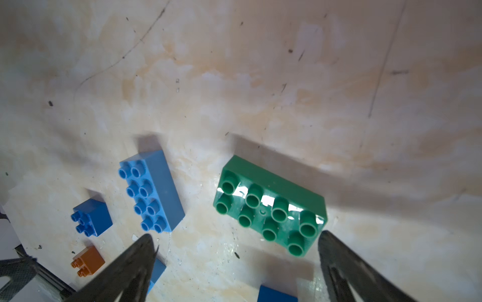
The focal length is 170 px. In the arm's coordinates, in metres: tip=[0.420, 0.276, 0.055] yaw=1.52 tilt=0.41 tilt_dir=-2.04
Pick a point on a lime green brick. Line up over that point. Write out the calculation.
Lime green brick: pixel (273, 206)
Going straight down, the gripper lands at: (244, 226)
Gap right in the picture ~ 0.017 m
Gap up in the picture ~ 0.018 m
Picture right, in the arm's axes = (cos(yaw), sin(yaw)) = (cos(1.52), sin(1.52)) = (0.051, 0.999)
Picture up, in the arm's axes = (-sin(yaw), cos(yaw)) = (-0.999, 0.051)
Move = gap right * picture right + gap up * picture up = 0.017 * (0.051, 0.999) + 0.018 * (-0.999, 0.051) = (-0.017, 0.018) m
Target = tip + move = (0.420, 0.276) + (-0.017, 0.018) = (0.403, 0.294) m
Length of the move = sqrt((-0.017)**2 + 0.018**2) = 0.025 m
Lined up to begin with (within 0.02 m)? 0.025 >= 0.02, so no
